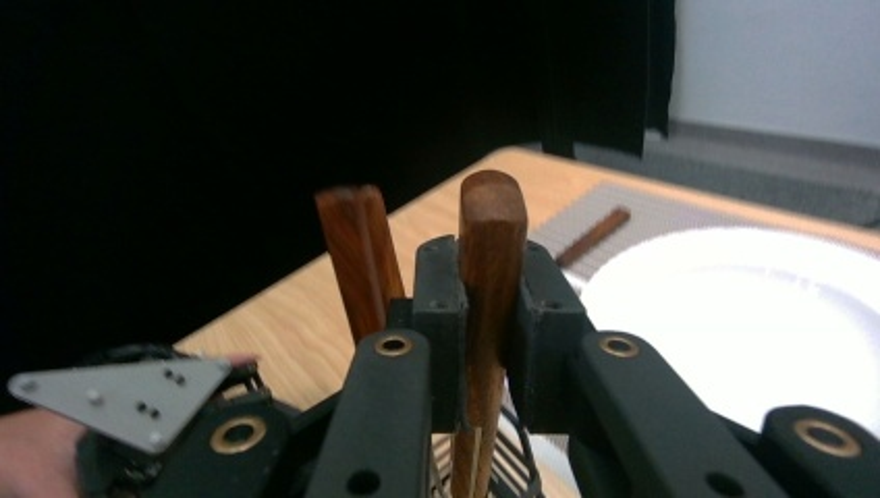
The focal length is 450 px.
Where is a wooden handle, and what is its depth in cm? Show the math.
Pixel: (353, 214)
Edge pixels: (334, 268), (395, 253)
Size in pixels = sqrt((395 - 334)**2 + (268 - 253)**2) = 63 px
True size ~ 2.5 cm
Distance from the camera = focal length * true size / size in pixels = 450 * 2.5 / 63 = 17.9 cm
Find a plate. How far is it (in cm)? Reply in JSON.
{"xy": [750, 301], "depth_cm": 32.4}
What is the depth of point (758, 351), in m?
0.295
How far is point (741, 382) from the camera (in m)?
0.281
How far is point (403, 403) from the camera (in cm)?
5.8
